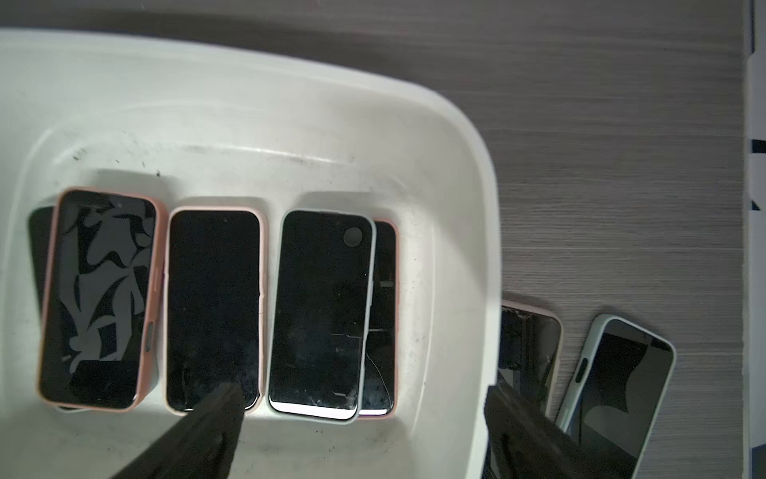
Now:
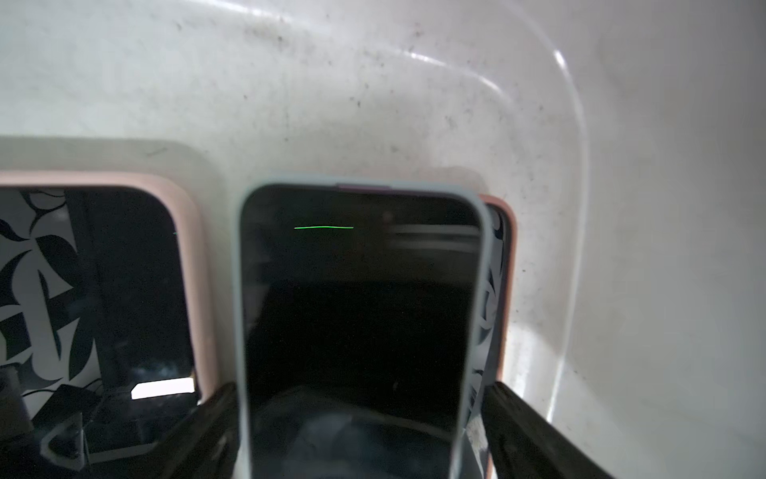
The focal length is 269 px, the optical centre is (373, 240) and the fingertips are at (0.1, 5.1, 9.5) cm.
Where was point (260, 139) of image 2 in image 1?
[292, 196]
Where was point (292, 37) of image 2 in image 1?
[306, 160]
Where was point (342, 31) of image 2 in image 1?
[324, 158]
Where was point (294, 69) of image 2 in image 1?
[306, 171]
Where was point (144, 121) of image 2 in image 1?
[252, 190]
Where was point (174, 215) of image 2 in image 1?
[259, 221]
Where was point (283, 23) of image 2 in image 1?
[303, 157]
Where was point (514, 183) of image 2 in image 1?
[405, 215]
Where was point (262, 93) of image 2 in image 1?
[294, 179]
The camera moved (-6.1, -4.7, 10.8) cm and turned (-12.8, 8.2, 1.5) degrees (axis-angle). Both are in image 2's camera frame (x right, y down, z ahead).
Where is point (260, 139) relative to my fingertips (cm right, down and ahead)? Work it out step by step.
Match in image 1: (292, 196)
Lens distortion: small
Without the rotation = (292, 196) rotated by (12.8, -8.2, -1.5) degrees = (238, 129)
Shift in x = 238 - 260 = -22 px
Pixels from centre = 238 - 373 = -135 px
Depth = (focal length * move right - pixels from centre * move ahead) / shift = (269 * (-6.1) - (-135) * 10.8) / (-22) = (-1640.9 - (-1458)) / (-22) = -182.9 / (-22) = 8.3 cm
Right of the camera ≈ -3.4 cm
Down from the camera ≈ -2.8 cm
Offset = (right, down, depth) - fingertips = (-3.4, -2.8, 8.3) - (0.1, 5.1, 9.5) = (-3.5, -7.9, -1.2) cm
Between the fingers? no
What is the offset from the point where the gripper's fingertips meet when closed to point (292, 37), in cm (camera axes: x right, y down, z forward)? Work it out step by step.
Match in image 1: (306, 160)
Lens distortion: small
Without the rotation = (306, 160) rotated by (12.8, -8.2, -1.5) degrees = (250, 85)
Shift in y = 85 - 37 = 48 px
Pixels from centre = 85 - 240 = -155 px
Depth = (focal length * move down - pixels from centre * move ahead) / shift = (269 * (-4.7) - (-155) * 10.8) / 48 = (-1264.3 - (-1674)) / 48 = 409.7 / 48 = 8.5 cm
Right of the camera ≈ -2.6 cm
Down from the camera ≈ -6.0 cm
Offset = (right, down, depth) - fingertips = (-2.6, -6.0, 8.5) - (0.1, 5.1, 9.5) = (-2.7, -11.1, -1.0) cm
Between the fingers? no
